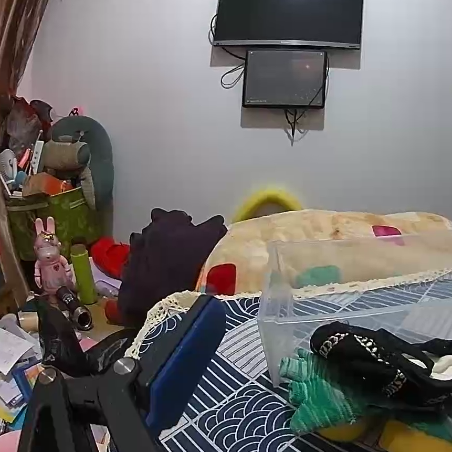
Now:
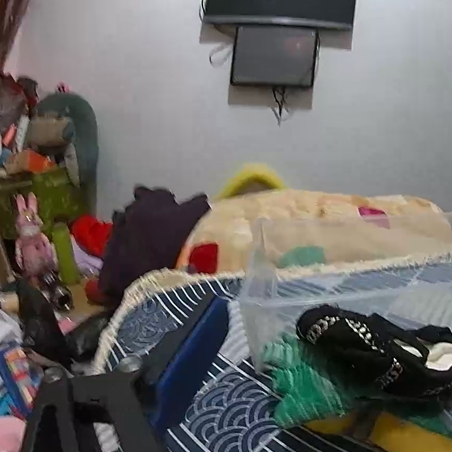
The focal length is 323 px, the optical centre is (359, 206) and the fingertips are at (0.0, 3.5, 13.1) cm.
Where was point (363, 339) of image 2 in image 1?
[369, 352]
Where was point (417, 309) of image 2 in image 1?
[426, 325]
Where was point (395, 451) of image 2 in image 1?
out of view
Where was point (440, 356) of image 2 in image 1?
[446, 367]
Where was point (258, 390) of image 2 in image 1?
[275, 401]
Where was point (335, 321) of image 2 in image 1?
[344, 336]
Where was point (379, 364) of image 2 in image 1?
[384, 375]
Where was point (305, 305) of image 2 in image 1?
[320, 322]
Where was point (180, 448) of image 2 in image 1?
out of view
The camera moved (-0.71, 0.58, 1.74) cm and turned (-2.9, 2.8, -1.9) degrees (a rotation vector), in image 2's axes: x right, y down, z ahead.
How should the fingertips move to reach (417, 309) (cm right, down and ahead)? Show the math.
Match in image 1: (426, 325)
Lens distortion: too large to triangulate
Estimated depth ≈ 24.1 cm
Right of the camera ≈ 4.5 cm
Down from the camera ≈ 8.1 cm
From the fingertips = (right, down, depth) - fingertips = (4.5, 8.1, 24.1) - (0.0, 3.5, 13.1) = (4.5, 4.6, 11.0) cm
If I closed now, would that point be between the fingertips? no
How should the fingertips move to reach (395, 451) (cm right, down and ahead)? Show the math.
Match in image 1: out of view, so can't triangulate
Estimated depth ≈ 14.9 cm
Right of the camera ≈ 2.1 cm
Down from the camera ≈ 14.4 cm
From the fingertips = (right, down, depth) - fingertips = (2.1, 14.4, 14.9) - (0.0, 3.5, 13.1) = (2.1, 10.9, 1.8) cm
If I closed now, would that point be between the fingertips? no
